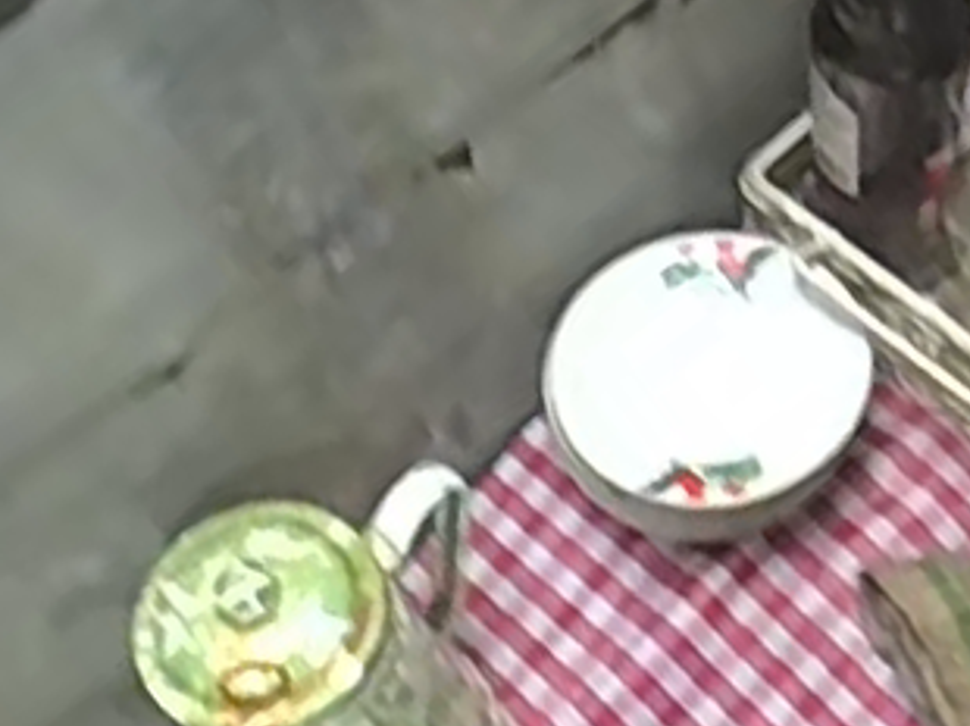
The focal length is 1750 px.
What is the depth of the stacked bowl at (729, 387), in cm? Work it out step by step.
Edge pixels: (541, 385), (876, 385)
Physical size ≈ 16.3 cm
Size in pixels = 876 − 541 = 335 px
Depth = focal length × physical size ÷ size in pixels = 1750 × 16.3 ÷ 335 = 85.1 cm
